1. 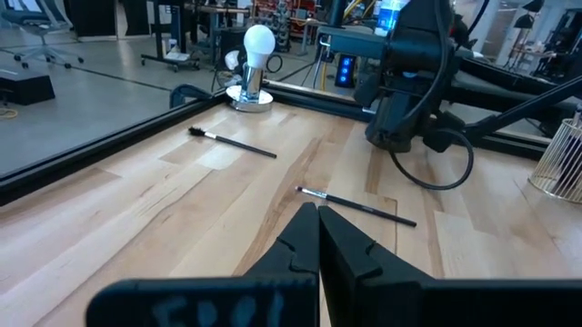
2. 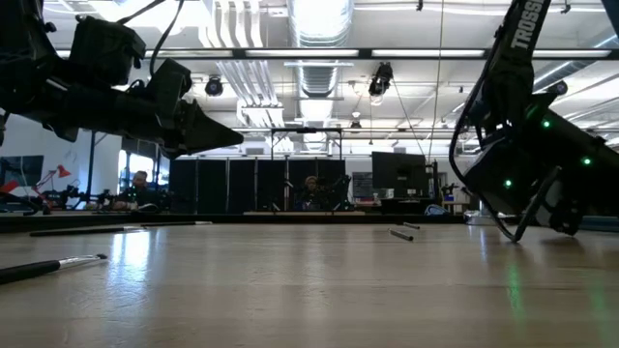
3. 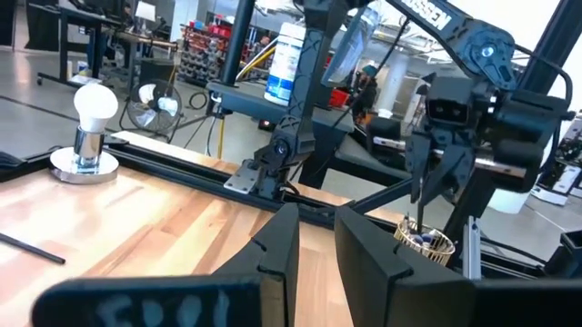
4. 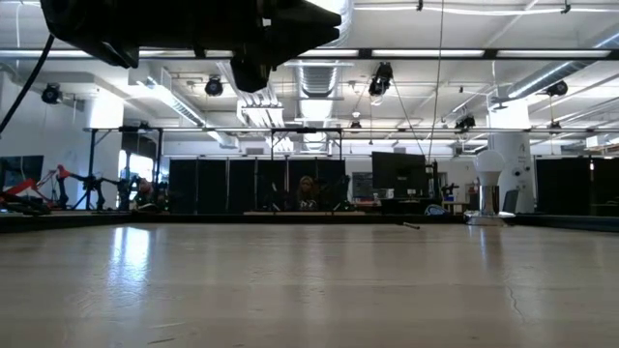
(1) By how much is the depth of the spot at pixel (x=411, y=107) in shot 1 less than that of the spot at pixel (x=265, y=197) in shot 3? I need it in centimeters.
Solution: 18.1
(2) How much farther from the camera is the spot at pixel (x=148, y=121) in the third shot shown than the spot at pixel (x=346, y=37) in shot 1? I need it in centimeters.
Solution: 201.4
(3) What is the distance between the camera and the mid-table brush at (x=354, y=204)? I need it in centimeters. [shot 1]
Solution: 34.5
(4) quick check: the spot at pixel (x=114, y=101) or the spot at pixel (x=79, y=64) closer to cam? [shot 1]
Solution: spot at pixel (x=114, y=101)
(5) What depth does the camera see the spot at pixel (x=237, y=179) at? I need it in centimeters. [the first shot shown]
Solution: 36.6
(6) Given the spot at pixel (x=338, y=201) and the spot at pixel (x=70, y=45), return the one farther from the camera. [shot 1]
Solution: spot at pixel (x=70, y=45)
